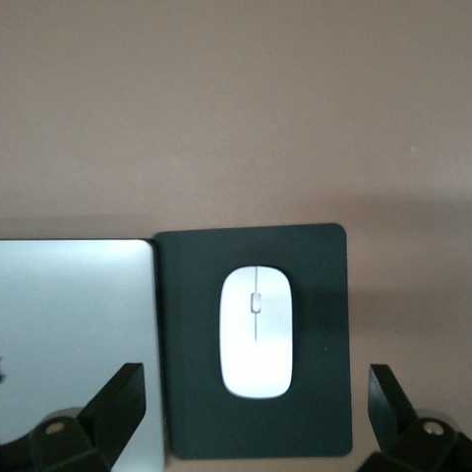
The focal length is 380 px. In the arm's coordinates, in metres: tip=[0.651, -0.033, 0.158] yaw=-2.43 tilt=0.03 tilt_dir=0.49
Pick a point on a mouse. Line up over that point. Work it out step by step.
Mouse: at (255, 329)
Spot straight below the gripper: (272, 303)
Error right in the image ≈ -0.015 m
Error up in the image ≈ -0.021 m
Image right, in the arm's axes = (cos(yaw), sin(yaw)) = (cos(-2.43), sin(-2.43)) = (-0.757, -0.653)
Image up, in the arm's axes = (-sin(yaw), cos(yaw)) = (0.653, -0.757)
Move = error right × image right + error up × image up = -0.015 × (-0.757, -0.653) + (-0.021) × (0.653, -0.757) = (-0.002, 0.026) m
Goal = tip + move = (0.651, -0.033) + (-0.002, 0.026) = (0.649, -0.007) m
Length of the move = √((-0.002)² + 0.026²) = 0.026 m
Lined up before the move (within 0.02 m)? 0.026 ≥ 0.02, so no
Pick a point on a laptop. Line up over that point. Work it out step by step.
Laptop: at (56, 324)
Spot straight below the gripper: (272, 303)
Error right in the image ≈ -0.184 m
Error up in the image ≈ -0.017 m
Image right, in the arm's axes = (cos(yaw), sin(yaw)) = (cos(-2.43), sin(-2.43)) = (-0.757, -0.653)
Image up, in the arm's axes = (-sin(yaw), cos(yaw)) = (0.653, -0.757)
Move = error right × image right + error up × image up = -0.184 × (-0.757, -0.653) + (-0.017) × (0.653, -0.757) = (0.128, 0.133) m
Goal = tip + move = (0.651, -0.033) + (0.128, 0.133) = (0.779, 0.100) m
Length of the move = √(0.128² + 0.133²) = 0.185 m
Lined up before the move (within 0.02 m)? 0.185 ≥ 0.02, so no
